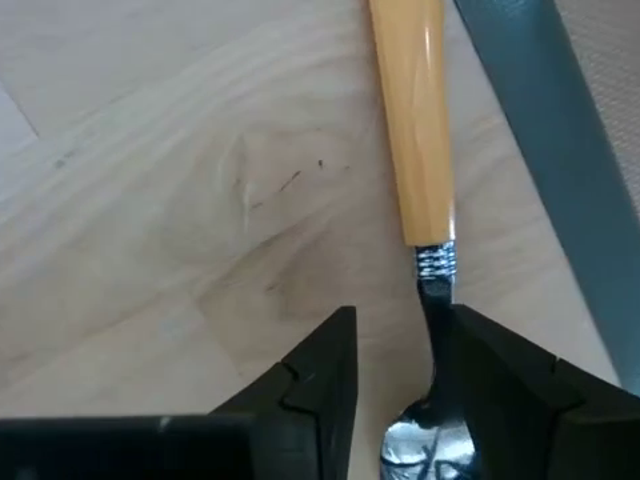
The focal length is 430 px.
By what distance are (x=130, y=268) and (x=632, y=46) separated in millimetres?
148

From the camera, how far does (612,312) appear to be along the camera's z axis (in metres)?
0.124

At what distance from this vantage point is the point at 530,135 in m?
0.114

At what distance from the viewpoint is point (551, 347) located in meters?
0.125

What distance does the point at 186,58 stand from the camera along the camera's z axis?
10.7 cm

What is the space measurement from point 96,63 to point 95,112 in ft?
0.037

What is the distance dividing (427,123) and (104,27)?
0.258 ft

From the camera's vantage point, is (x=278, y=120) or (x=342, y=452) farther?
(x=278, y=120)

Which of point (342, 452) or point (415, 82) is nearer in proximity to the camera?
point (342, 452)

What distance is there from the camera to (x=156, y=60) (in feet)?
0.349

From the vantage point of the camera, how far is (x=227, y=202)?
0.369 ft

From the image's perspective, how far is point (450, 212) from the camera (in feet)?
0.354

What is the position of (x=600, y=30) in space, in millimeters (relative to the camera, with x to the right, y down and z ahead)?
(76, -57, 110)

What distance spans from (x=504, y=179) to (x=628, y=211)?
1.61 inches

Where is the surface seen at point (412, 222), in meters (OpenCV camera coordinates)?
(0.023, -0.005, 0.108)

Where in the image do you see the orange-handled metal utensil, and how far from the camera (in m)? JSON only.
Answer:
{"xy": [416, 147], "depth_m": 0.104}

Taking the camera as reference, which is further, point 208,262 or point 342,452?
point 208,262

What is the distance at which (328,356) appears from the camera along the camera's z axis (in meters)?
0.076
